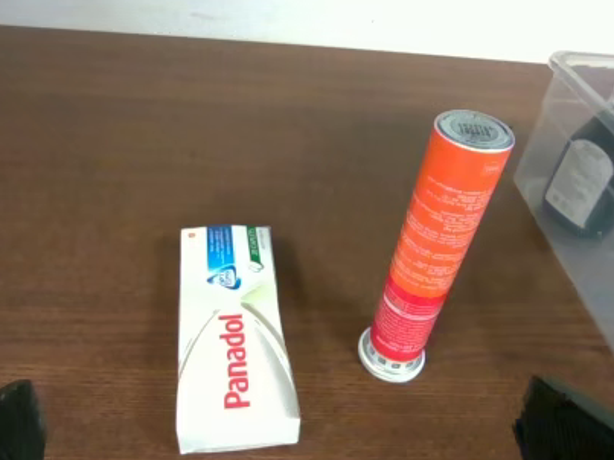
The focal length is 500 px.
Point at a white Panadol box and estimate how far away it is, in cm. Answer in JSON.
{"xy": [235, 384], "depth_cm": 21.1}
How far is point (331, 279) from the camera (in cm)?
30.0
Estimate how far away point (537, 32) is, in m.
0.565
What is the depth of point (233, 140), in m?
0.407
